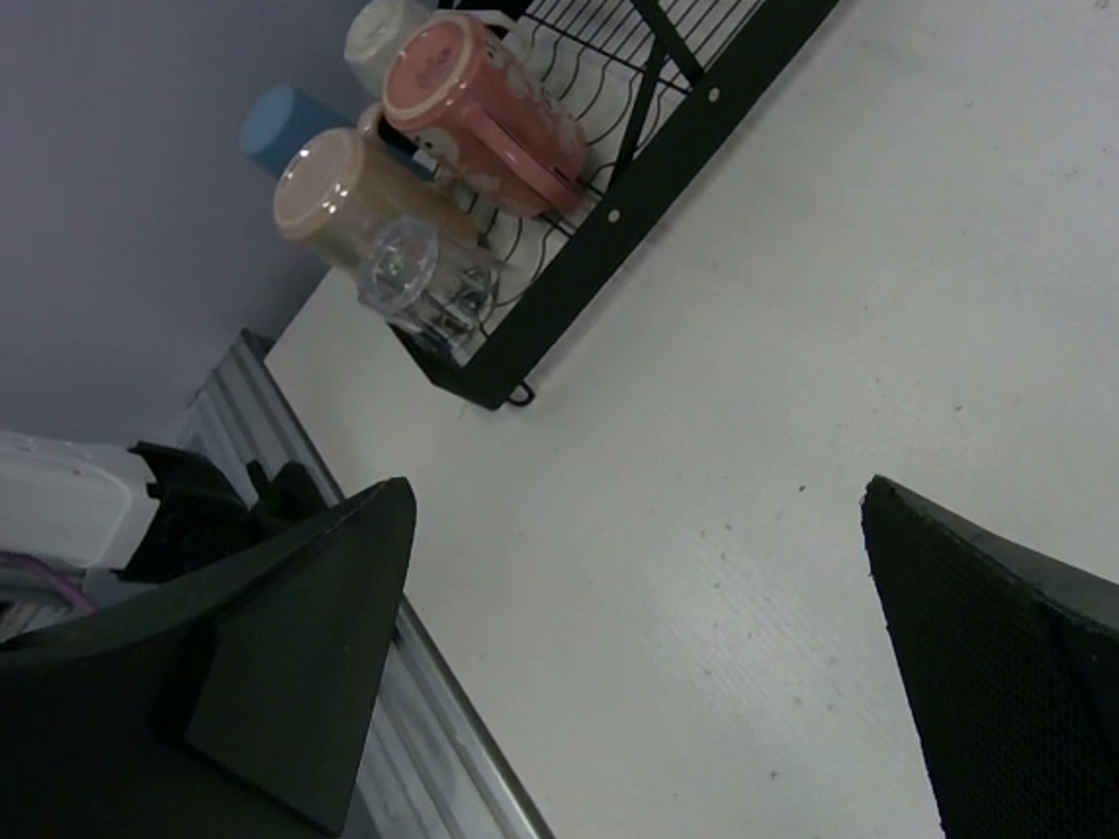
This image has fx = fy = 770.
<question>In the photo, is the rack at 707,12 further right or further left than the pink mug?</question>
<answer>Right</answer>
<question>Would a finger opening of 20cm be too small for the pink mug? Yes or no?</question>
<answer>No</answer>
